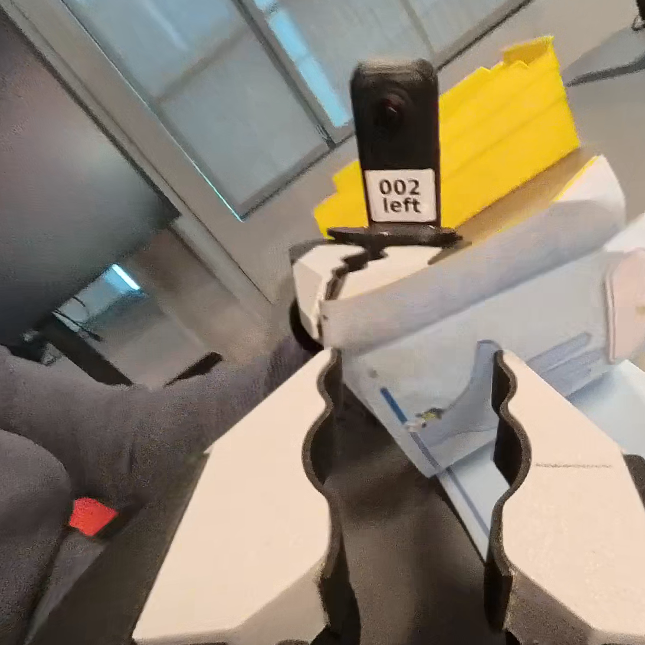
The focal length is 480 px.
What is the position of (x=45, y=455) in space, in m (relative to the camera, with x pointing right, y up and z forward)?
(-0.188, -0.099, 0.371)

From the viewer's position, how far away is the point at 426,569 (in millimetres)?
183

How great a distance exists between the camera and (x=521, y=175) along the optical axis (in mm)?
500

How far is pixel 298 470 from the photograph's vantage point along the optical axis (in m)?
0.089

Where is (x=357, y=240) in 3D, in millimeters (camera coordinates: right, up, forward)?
(22, 40, 258)

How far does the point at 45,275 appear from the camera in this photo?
1.714 meters

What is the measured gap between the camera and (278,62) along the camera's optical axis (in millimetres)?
2985

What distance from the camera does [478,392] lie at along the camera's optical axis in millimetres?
152

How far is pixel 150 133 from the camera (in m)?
3.028

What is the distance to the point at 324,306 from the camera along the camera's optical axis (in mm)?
145

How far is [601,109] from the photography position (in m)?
0.542
